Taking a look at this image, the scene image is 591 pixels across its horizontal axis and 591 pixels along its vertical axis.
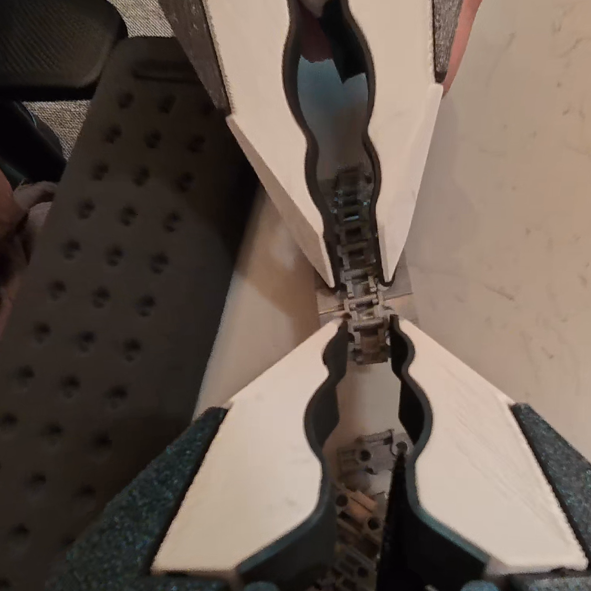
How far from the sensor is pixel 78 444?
19.8cm

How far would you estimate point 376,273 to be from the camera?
0.161 m

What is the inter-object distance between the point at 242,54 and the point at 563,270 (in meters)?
0.155

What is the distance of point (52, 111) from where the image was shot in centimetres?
135.3

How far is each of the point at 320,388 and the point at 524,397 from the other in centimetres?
11.9

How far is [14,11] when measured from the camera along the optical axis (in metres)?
0.342

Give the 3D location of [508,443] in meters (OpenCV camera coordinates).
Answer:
(0.042, 0.029, 0.074)

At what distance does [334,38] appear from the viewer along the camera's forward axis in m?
0.164

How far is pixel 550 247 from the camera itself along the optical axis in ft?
0.617

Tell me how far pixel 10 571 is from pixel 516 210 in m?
0.276

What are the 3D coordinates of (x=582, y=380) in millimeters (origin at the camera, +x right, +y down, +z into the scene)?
(127, 37, 162)

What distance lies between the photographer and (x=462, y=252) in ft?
0.656

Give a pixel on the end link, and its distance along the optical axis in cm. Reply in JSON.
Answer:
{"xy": [365, 341], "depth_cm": 15.3}

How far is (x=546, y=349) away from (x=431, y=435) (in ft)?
0.415

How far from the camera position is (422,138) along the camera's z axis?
140mm
